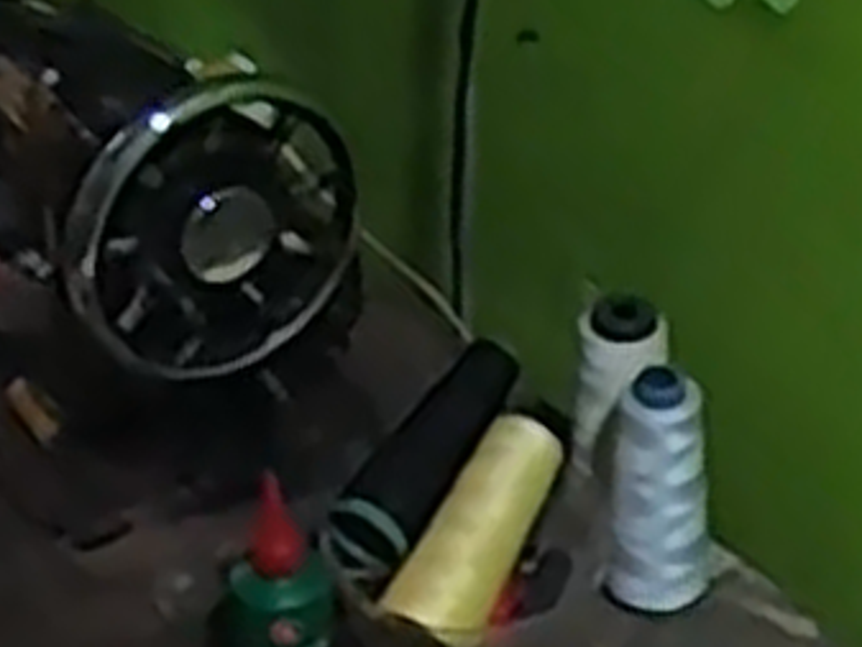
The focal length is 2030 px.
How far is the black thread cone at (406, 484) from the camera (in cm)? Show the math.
Endpoints: (504, 348), (339, 574)
Actual size ≈ 12.2 cm
Apparent size = √((504 - 339)² + (574 - 348)²) = 280 px
Distance from the camera = focal length · actual size / apparent size = 2030 · 12.2 / 280 = 88.5 cm
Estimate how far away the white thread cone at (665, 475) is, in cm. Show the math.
Endpoints: (659, 364), (657, 613)
Actual size ≈ 10.8 cm
Apparent size = √((659 - 657)² + (613 - 364)²) = 249 px
Distance from the camera = focal length · actual size / apparent size = 2030 · 10.8 / 249 = 88.0 cm
